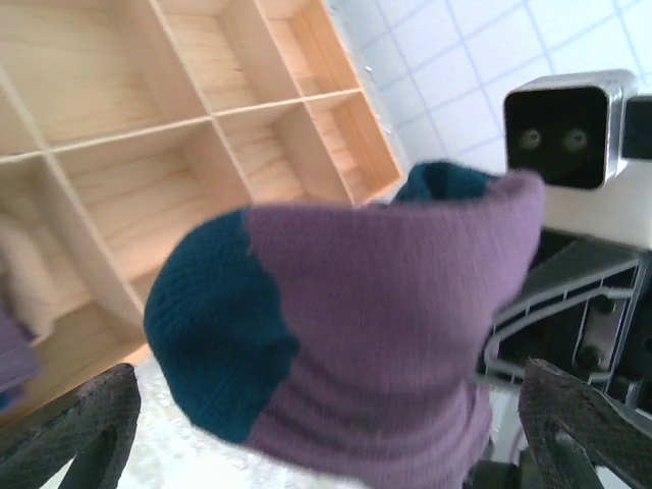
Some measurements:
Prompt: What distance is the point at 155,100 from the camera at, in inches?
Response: About 11.5 in.

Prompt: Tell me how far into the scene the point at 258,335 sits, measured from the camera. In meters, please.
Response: About 0.095 m.

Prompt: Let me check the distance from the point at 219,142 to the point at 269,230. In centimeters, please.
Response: About 22.0 cm.

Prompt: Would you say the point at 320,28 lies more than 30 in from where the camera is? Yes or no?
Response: No.

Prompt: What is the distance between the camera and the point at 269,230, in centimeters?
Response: About 8.4 cm.

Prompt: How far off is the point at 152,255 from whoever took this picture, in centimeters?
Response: About 26.2 cm.

